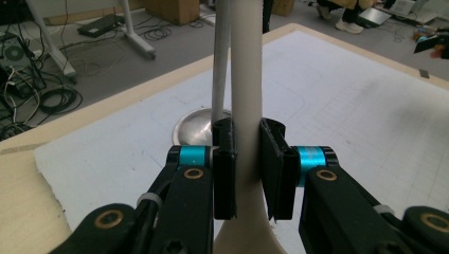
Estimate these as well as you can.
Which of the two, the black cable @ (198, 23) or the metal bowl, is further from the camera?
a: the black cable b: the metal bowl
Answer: a
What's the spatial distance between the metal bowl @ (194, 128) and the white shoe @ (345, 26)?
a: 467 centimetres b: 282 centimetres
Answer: b
